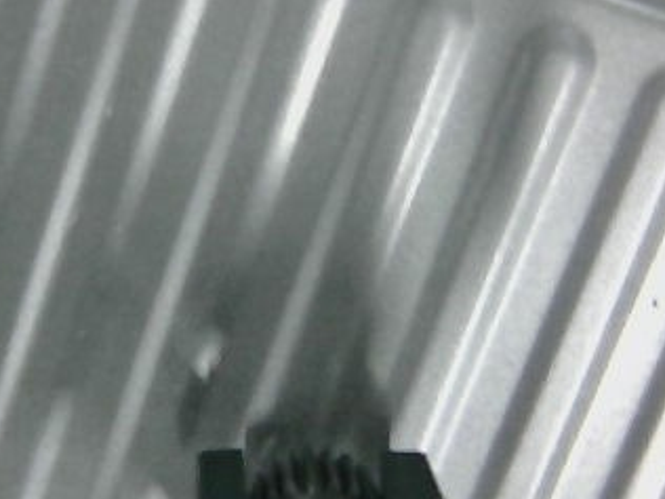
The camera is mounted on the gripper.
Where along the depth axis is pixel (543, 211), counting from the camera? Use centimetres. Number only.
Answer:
15.8
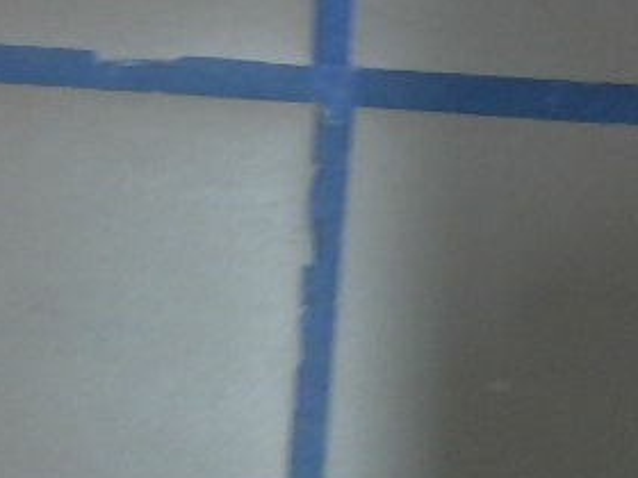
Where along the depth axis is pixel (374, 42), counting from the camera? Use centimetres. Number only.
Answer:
28.4
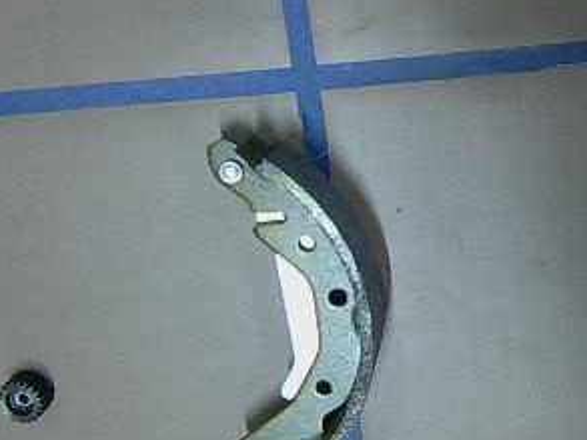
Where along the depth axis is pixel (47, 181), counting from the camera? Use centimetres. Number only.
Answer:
40.7
